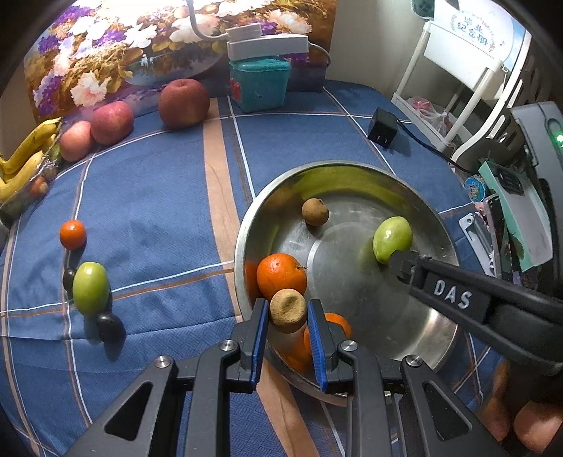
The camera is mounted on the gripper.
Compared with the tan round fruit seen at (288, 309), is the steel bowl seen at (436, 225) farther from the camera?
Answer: yes
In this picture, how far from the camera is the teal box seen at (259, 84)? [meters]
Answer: 0.243 m
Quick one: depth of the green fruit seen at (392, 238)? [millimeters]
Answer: 180 mm
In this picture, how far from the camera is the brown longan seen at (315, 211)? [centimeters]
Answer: 19.5 cm
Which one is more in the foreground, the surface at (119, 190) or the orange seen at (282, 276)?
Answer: the orange seen at (282, 276)
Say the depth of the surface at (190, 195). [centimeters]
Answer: 20.4 cm
